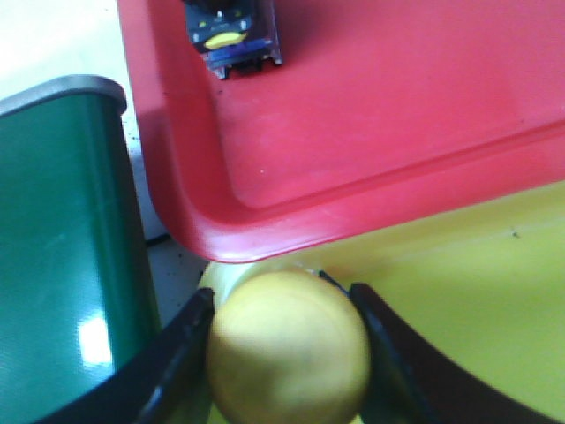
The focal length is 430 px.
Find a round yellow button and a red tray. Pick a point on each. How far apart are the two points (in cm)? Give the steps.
Round yellow button: at (288, 353), depth ≈ 8.7 cm
Red tray: at (371, 115), depth ≈ 18.3 cm
Offset in the image plane ≈ 7.6 cm
Depth offset = 18.3 − 8.7 = 9.6 cm
Total distance = √(offset in the image plane² + depth offset²) = √(7.6² + 9.6²) = 12.2 cm
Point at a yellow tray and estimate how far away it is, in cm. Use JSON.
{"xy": [477, 291], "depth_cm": 16.3}
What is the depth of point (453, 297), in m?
0.16
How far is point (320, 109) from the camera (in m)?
0.19
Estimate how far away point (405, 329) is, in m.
0.09
